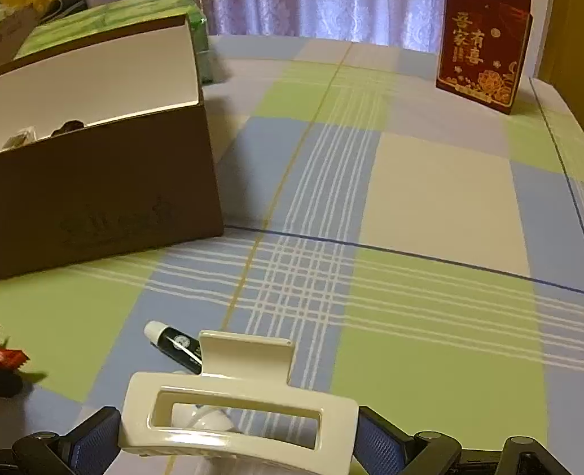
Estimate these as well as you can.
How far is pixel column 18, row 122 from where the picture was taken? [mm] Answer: That's 442 millimeters.
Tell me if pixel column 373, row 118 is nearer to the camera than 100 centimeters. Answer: yes
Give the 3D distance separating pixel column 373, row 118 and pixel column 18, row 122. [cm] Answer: About 43 centimeters, straight-line.
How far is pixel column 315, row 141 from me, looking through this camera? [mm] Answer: The depth is 434 millimeters.
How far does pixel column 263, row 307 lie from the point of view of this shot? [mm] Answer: 287 millimeters, roughly.
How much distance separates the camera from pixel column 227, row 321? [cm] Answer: 28 centimeters.
